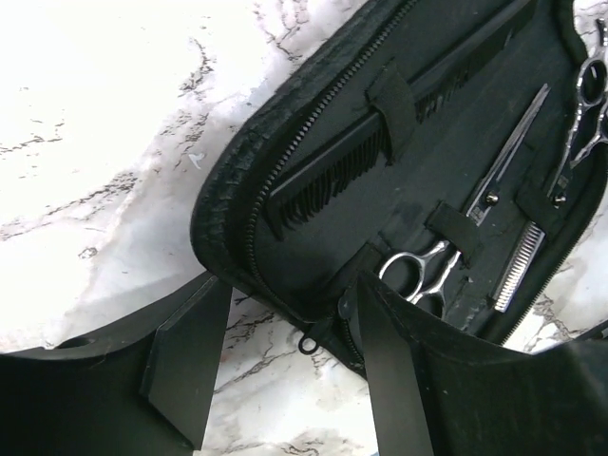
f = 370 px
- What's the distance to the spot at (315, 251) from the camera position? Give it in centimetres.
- Roughly 15.7 centimetres
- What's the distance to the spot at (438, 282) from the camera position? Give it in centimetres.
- Roughly 18.9 centimetres
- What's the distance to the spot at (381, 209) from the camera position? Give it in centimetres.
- Roughly 16.9 centimetres
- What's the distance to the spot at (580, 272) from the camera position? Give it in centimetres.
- Roughly 24.8 centimetres
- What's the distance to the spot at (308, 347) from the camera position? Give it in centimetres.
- Roughly 17.6 centimetres
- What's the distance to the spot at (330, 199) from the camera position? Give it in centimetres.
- Roughly 15.2 centimetres
